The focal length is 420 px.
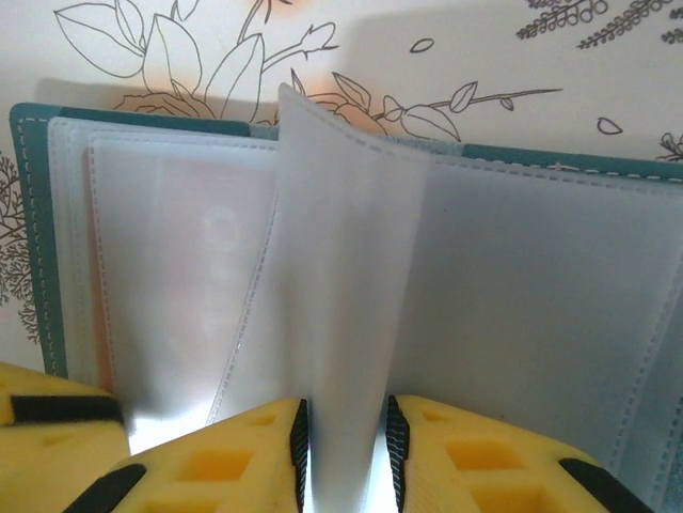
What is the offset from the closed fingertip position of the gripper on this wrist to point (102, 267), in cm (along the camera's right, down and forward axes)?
(-5.8, -3.3, 0.5)

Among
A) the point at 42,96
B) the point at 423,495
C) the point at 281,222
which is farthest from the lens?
the point at 42,96

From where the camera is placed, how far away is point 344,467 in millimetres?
88

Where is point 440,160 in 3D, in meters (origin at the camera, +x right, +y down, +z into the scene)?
(0.017, -0.017, 0.074)

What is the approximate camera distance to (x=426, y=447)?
0.219ft

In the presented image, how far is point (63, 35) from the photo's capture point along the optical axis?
97 millimetres

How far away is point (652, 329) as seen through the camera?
0.233 feet

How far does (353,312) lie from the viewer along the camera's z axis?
0.256ft

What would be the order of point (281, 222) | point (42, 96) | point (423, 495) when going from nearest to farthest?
point (423, 495)
point (281, 222)
point (42, 96)

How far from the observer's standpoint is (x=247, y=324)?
91mm

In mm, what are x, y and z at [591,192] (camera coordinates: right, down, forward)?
(41, -11, 69)

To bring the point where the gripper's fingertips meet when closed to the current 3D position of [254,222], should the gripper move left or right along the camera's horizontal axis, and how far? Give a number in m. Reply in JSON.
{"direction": "left", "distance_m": 0.020}

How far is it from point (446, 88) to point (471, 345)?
4.9 centimetres

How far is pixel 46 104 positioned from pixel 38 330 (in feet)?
0.205

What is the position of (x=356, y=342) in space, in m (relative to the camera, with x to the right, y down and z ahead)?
(0.002, 0.016, 0.079)

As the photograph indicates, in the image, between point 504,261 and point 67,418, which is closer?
point 504,261

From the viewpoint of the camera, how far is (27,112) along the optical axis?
3.87 inches

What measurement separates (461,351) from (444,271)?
0.016 meters

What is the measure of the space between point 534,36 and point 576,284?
0.044m

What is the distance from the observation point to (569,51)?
7.1cm

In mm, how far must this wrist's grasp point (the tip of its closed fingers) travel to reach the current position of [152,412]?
52

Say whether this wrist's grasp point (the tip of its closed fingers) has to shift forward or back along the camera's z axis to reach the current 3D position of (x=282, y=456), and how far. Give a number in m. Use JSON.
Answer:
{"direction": "back", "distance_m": 0.028}

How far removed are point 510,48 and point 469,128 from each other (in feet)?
0.049

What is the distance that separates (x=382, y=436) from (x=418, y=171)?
5.4cm

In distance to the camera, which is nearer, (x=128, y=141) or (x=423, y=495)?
(x=423, y=495)

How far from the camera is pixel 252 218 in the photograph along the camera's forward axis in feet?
0.279
